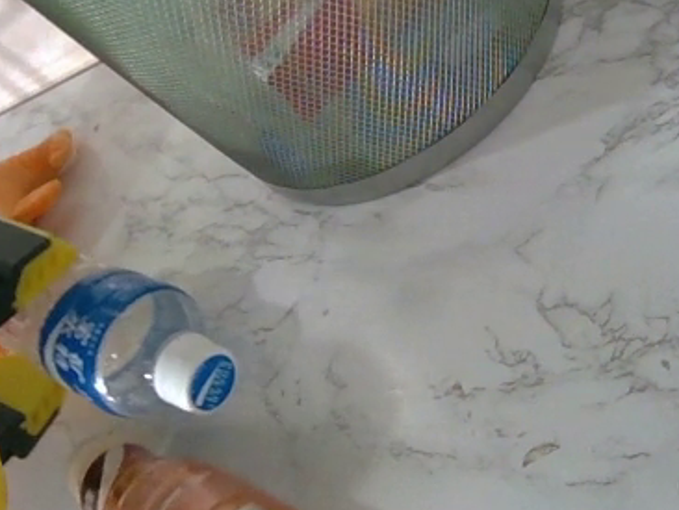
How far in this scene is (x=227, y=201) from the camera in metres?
0.445

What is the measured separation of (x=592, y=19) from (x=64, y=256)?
0.935 ft

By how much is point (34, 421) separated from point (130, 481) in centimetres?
8.9

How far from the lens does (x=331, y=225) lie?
0.385 m

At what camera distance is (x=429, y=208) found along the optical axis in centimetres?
35.2

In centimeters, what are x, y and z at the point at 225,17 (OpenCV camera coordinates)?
(-4.4, -9.1, 27.4)

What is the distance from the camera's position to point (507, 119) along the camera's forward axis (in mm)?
351

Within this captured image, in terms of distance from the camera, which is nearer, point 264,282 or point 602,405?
point 602,405

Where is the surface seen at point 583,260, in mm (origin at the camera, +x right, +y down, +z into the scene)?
(98, 2, 292)

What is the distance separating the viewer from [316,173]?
361 millimetres

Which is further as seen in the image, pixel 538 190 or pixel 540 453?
pixel 538 190

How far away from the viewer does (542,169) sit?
325 millimetres

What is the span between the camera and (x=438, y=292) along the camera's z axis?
12.79 inches

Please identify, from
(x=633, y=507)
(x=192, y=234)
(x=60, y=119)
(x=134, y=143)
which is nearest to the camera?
(x=633, y=507)

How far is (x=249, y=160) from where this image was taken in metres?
0.376

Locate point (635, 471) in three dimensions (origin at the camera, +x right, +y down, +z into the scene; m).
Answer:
(0.098, 0.071, 0.245)

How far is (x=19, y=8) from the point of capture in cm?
62.1

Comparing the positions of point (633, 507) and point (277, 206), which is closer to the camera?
point (633, 507)

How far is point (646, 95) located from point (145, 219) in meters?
0.319

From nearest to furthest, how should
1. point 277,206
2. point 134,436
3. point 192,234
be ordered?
1. point 134,436
2. point 277,206
3. point 192,234

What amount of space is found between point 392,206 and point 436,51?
8.7 cm

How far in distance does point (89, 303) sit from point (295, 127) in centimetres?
12.0

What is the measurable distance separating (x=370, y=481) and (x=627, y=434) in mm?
102
